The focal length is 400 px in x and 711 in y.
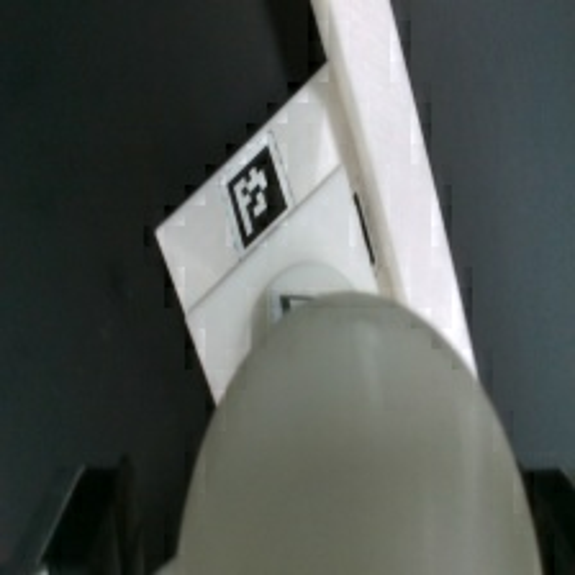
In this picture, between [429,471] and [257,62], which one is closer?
[429,471]

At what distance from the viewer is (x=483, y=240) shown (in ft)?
0.66

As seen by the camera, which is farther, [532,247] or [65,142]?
[532,247]

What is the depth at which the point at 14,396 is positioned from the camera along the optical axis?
7.40 inches

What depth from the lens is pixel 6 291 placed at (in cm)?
18.2

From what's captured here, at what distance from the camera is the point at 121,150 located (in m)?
0.18

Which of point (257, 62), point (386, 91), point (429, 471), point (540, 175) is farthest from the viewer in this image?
point (540, 175)

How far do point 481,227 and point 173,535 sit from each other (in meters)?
0.18

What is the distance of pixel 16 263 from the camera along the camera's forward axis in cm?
18.1

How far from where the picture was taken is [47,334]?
186 mm

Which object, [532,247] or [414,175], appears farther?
[532,247]

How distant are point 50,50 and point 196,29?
2.40 inches

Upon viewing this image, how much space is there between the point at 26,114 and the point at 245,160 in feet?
0.31

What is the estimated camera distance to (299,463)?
0.07 m

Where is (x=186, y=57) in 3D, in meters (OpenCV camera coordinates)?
(-0.046, -0.055, 0.177)

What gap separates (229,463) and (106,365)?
14.3 centimetres

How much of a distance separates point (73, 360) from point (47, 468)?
34 millimetres

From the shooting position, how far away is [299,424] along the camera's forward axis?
0.228 feet

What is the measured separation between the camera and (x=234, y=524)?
66 millimetres

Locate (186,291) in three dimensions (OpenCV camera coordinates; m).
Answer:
(-0.047, 0.002, 0.179)

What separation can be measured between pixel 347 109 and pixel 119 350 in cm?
12.1

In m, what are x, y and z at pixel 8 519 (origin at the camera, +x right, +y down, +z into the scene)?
(-0.136, 0.064, 0.195)

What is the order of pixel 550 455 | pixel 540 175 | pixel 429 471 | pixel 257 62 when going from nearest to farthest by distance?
pixel 429 471 → pixel 257 62 → pixel 540 175 → pixel 550 455
